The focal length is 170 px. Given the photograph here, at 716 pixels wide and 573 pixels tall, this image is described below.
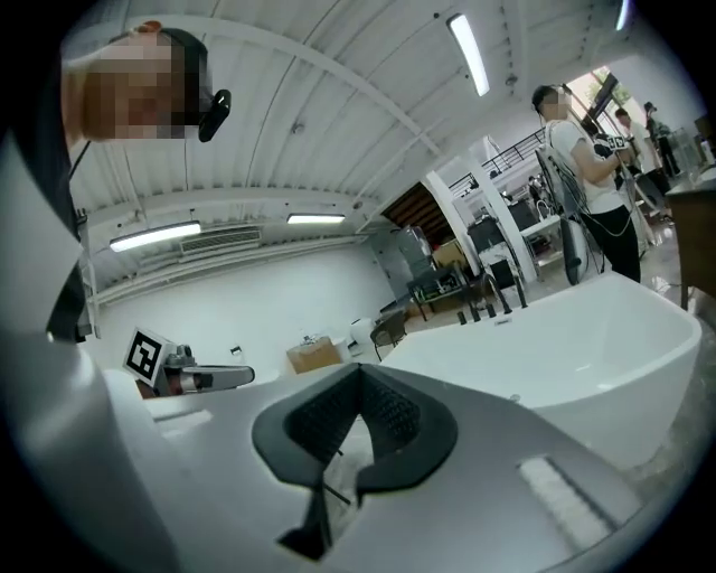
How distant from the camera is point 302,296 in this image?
3.410 metres

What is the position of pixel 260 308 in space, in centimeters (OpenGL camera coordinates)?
(-186.0, -46.0, -283.7)

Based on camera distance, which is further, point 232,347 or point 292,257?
point 292,257

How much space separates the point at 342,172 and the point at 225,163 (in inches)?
63.45

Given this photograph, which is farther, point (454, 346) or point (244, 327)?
point (244, 327)

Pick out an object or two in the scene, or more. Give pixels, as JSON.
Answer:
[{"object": "tub", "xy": [582, 337]}]

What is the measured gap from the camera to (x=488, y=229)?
2.457 m

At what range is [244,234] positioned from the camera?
7.562ft

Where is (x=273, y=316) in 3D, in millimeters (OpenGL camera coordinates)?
(-1641, -616, -2942)

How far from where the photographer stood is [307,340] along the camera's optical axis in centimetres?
277.9

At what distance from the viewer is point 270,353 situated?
269.3 centimetres

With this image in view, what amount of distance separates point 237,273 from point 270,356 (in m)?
1.641

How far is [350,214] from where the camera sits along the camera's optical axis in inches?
139.40

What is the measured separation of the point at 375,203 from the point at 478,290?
269.1cm

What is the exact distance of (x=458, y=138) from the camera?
2096 millimetres

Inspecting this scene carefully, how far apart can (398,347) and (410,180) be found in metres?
3.049

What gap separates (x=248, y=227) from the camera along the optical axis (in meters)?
2.322

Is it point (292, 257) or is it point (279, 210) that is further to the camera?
point (292, 257)
